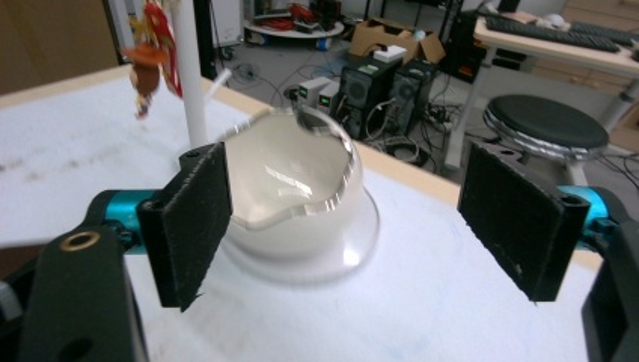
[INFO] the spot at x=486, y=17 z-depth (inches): 50.7
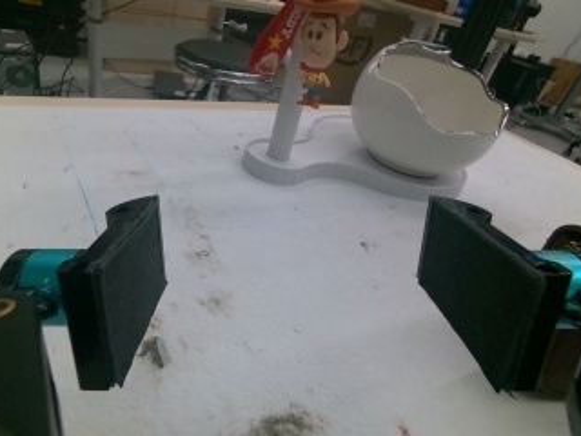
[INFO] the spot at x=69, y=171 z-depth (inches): 10.6
